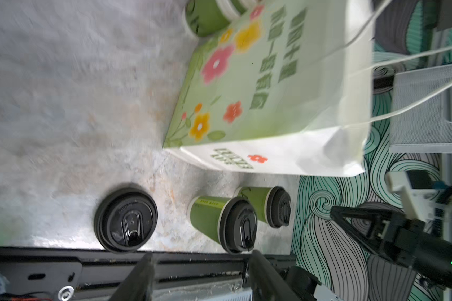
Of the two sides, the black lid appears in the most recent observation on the left.
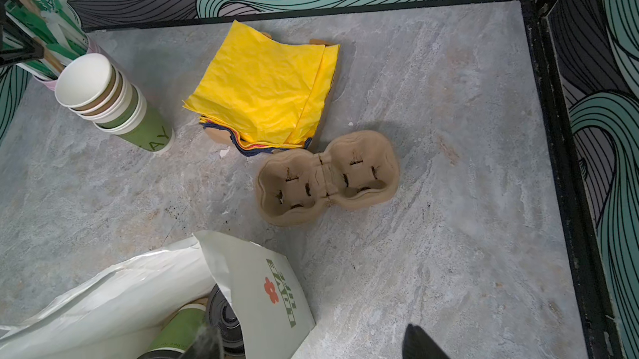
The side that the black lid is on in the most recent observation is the left.
